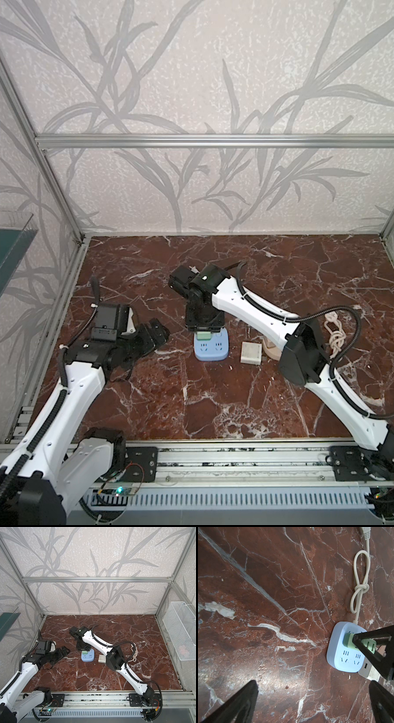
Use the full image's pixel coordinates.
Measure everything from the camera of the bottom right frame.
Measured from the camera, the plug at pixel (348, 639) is 0.193 m away.
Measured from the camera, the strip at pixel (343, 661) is 0.213 m away.
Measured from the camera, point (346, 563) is 0.233 m away.
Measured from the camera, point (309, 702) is 0.229 m away.
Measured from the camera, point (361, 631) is 0.227 m away.
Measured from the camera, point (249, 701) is 0.090 m away.
